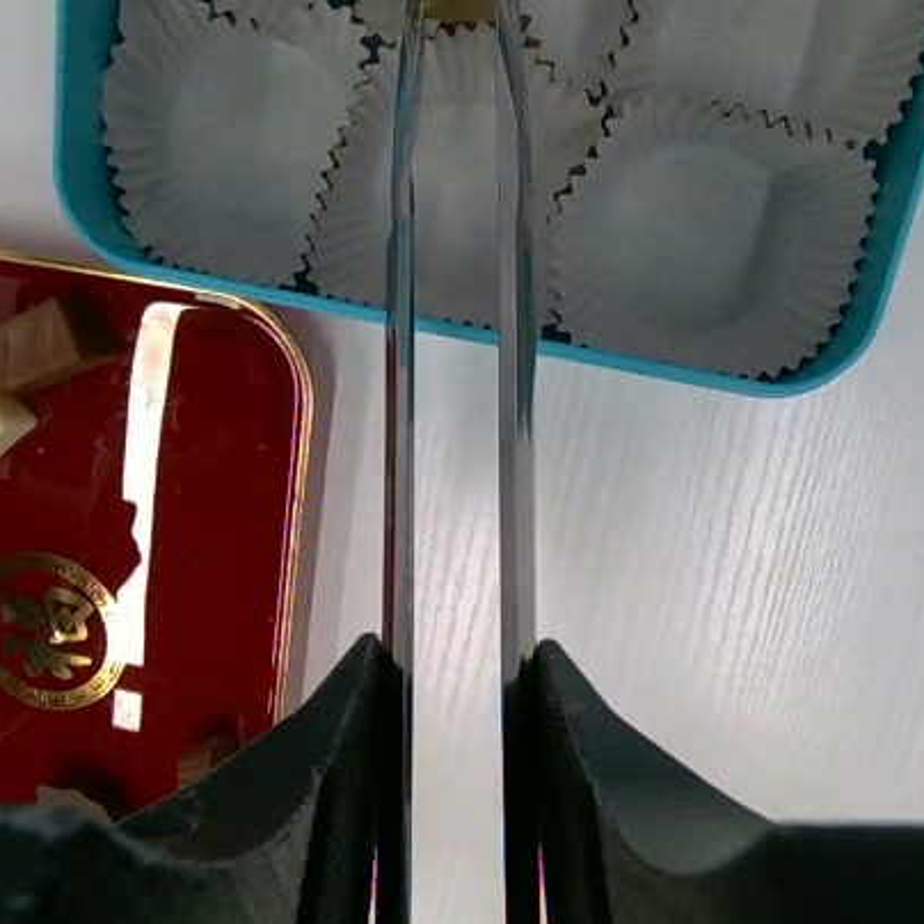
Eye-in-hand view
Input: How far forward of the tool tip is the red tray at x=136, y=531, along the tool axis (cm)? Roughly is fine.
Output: Close to 10 cm.
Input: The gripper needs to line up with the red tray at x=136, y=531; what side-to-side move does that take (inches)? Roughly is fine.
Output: 4 in left.
